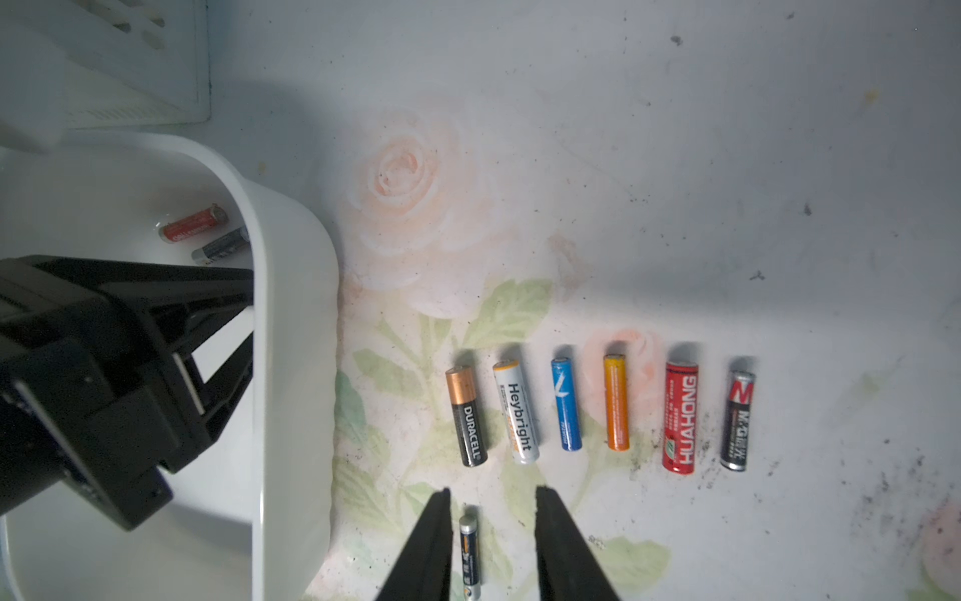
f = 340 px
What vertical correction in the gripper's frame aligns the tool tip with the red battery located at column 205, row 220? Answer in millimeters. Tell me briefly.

Move 43 mm up.

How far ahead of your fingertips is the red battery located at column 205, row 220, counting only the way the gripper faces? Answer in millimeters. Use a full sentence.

Projected onto the approach axis, the distance from the fingertips to the red battery located at column 205, row 220 comes to 136 mm.

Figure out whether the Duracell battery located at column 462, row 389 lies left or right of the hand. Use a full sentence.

To center on the Duracell battery located at column 462, row 389, the arm must translate left.

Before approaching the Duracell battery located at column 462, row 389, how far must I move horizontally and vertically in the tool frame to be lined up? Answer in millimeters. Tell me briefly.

Shift 12 mm left and 25 mm down.

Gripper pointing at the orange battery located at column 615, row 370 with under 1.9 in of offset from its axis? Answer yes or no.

no

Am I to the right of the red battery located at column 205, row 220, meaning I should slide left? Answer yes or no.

yes

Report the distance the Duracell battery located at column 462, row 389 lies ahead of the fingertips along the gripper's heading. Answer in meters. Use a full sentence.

Counting only the direction the gripper points, the Duracell battery located at column 462, row 389 is ahead of the jaw tips by 0.076 m.

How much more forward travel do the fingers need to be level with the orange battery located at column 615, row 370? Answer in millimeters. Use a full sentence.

The approach depth from the fingertips to the orange battery located at column 615, row 370 is about 70 mm.

